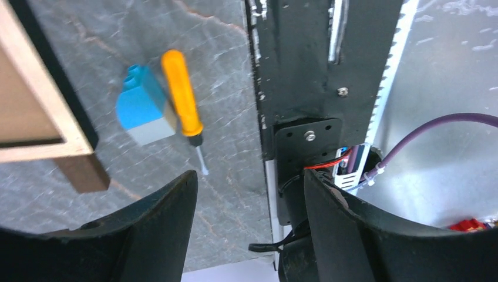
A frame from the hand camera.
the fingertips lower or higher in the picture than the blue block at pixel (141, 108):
lower
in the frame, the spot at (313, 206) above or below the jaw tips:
below
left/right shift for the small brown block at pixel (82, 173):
16.1 centimetres left
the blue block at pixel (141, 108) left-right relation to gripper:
left
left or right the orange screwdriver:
left
